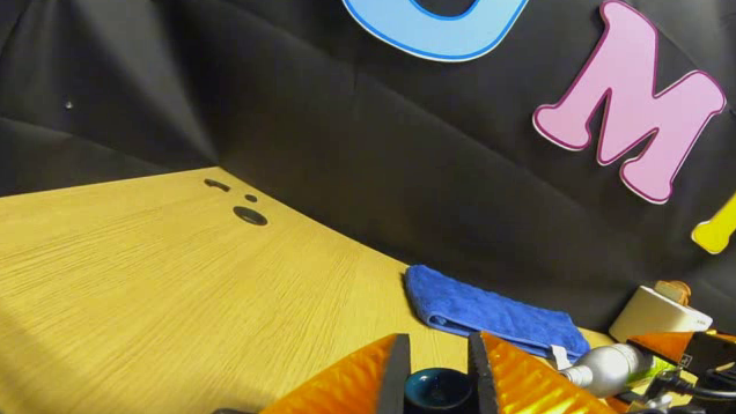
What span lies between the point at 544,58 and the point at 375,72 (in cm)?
28.7

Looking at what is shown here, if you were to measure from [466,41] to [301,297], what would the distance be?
1.602 feet

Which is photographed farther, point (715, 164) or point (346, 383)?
point (715, 164)

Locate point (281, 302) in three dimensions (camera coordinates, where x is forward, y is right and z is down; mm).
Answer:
(366, -91, 110)

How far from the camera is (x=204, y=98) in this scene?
0.603 metres

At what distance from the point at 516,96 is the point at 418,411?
57.9 cm

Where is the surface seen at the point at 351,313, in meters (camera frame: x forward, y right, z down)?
(0.410, -0.023, 0.137)

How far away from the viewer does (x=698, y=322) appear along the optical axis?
19.34 inches

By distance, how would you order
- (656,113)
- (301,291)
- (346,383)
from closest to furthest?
(346,383)
(301,291)
(656,113)

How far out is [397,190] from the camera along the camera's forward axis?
0.639 meters

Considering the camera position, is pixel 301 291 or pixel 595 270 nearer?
pixel 301 291

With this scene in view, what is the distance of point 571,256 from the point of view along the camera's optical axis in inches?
25.00

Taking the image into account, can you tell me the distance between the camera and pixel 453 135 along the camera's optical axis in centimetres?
59.3

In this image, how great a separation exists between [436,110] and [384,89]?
0.094 m

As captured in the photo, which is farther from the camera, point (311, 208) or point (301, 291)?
point (311, 208)

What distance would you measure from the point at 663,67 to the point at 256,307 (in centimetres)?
78.7

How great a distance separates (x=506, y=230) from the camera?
63.5 centimetres

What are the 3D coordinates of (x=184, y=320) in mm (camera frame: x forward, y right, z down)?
(258, -149, 103)

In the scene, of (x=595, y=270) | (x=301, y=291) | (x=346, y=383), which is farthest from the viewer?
(x=595, y=270)

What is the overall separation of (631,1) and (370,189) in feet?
2.110

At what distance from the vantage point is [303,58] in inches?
22.32

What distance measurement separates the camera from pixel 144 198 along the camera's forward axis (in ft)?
1.363

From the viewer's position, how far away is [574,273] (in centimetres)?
64.6
